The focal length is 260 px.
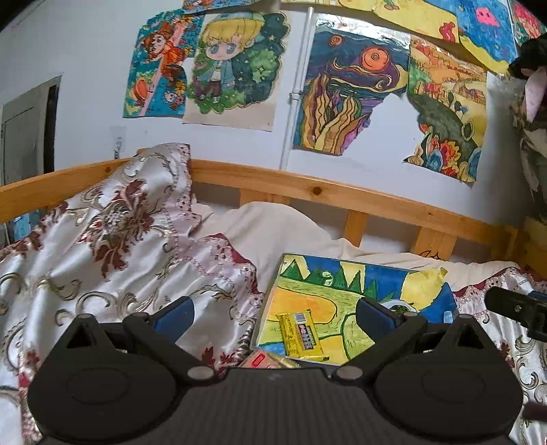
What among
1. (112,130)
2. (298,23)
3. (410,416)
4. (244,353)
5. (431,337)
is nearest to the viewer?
(410,416)

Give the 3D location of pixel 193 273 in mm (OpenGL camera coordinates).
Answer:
(-130, -57, -388)

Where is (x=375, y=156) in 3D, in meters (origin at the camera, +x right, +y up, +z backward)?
(0.253, 0.205, -0.580)

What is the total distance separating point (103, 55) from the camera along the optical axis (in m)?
0.581

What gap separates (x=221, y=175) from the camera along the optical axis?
1.964 ft

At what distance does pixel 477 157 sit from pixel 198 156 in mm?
791

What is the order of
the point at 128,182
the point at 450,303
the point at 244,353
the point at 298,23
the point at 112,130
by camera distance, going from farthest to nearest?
the point at 112,130
the point at 298,23
the point at 450,303
the point at 128,182
the point at 244,353

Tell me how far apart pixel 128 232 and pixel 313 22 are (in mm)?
659

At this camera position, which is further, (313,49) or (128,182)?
(313,49)

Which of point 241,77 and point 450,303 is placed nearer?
point 450,303

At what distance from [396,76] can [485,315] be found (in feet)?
1.962

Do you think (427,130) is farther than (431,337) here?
Yes

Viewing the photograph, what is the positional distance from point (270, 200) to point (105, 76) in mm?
762

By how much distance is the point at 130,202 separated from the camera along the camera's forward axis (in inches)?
13.44

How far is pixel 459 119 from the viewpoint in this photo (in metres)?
0.490

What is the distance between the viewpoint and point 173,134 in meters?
0.643

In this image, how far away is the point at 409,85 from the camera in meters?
0.492

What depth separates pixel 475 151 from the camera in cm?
50.9

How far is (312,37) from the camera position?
49.6cm

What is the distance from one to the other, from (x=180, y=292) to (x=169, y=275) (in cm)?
3.7

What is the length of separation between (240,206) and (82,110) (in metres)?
0.772

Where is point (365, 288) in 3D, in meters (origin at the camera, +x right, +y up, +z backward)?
(0.180, -0.100, -0.477)

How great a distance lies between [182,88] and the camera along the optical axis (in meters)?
0.591
